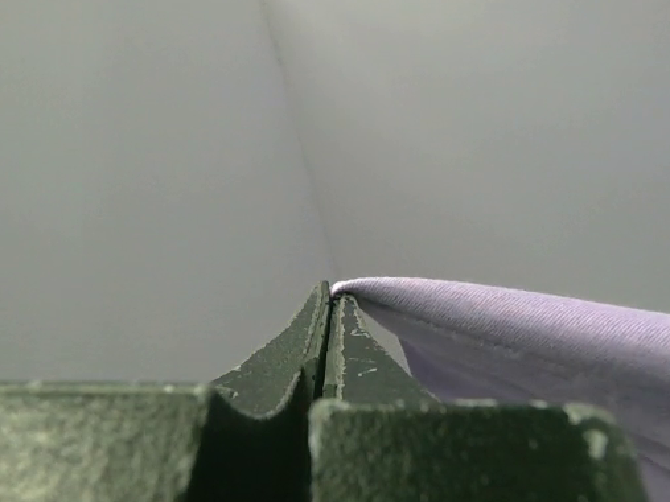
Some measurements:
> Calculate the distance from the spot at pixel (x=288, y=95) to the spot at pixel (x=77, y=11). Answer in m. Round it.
0.31
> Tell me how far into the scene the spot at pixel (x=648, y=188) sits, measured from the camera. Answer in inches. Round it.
25
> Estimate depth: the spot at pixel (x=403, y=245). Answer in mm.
780
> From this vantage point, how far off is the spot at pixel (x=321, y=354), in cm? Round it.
10
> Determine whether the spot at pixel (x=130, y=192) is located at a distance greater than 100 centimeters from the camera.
No
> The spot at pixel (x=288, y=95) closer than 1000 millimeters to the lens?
Yes
